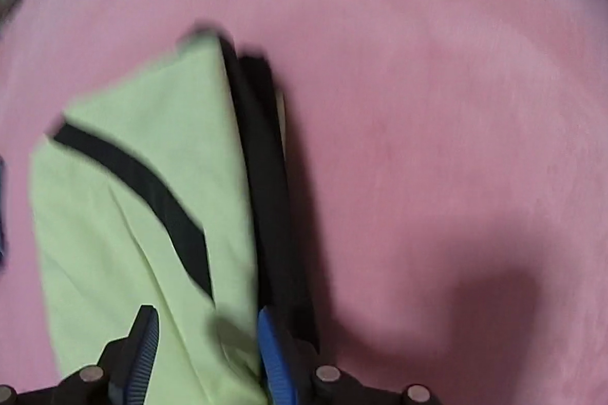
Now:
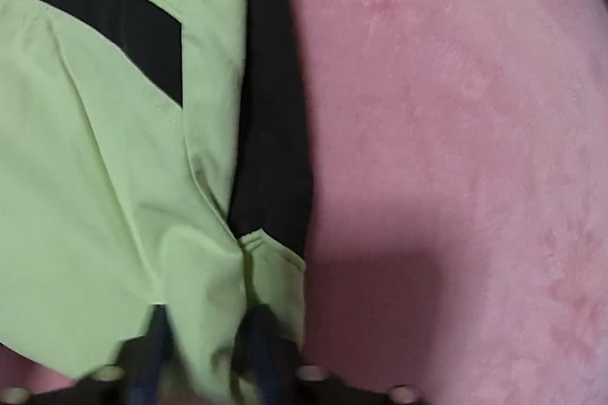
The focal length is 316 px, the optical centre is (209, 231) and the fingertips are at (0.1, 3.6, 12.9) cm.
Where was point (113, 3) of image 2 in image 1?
[156, 187]
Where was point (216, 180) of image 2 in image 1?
[249, 351]
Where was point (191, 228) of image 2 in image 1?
[234, 384]
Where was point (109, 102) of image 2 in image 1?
[171, 281]
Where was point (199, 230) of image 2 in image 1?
[239, 386]
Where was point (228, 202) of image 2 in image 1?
[259, 365]
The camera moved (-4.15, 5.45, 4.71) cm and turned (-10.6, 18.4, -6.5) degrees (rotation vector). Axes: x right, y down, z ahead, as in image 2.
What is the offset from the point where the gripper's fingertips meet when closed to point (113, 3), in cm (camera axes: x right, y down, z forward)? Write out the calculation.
Same point in image 1: (156, 187)
Lens distortion: too large to triangulate
Depth by eye ~ 14.6 cm
Right of the camera ~ -5.8 cm
Down from the camera ~ -13.7 cm
Offset = (right, down, depth) - fingertips = (-5.8, -13.7, 14.6) - (0.1, 3.6, 12.9) = (-5.9, -17.3, 1.7) cm
Between the fingers? no
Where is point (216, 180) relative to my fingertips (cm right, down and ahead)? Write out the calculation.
Same point in image 1: (249, 351)
Lens distortion: too large to triangulate
Depth by eye ~ 12.5 cm
Right of the camera = (x - centre x) * depth / focal length = (216 - 209) * 12.5 / 316 = 0.3 cm
Down from the camera = (y - centre y) * depth / focal length = (180 - 231) * 12.5 / 316 = -2.0 cm
Offset = (right, down, depth) - fingertips = (0.3, -2.0, 12.5) - (0.1, 3.6, 12.9) = (0.2, -5.6, -0.4) cm
Between the fingers? no
